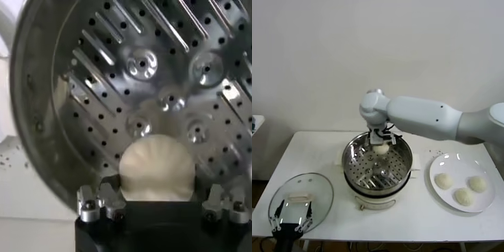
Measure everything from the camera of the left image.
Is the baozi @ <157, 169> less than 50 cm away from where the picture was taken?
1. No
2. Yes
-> 2. Yes
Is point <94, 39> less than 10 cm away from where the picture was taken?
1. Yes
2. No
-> 2. No
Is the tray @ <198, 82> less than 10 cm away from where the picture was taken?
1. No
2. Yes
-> 1. No
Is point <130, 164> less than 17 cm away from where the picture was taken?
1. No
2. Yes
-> 1. No
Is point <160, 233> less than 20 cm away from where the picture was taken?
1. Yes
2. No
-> 1. Yes
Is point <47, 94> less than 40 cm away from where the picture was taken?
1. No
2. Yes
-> 2. Yes
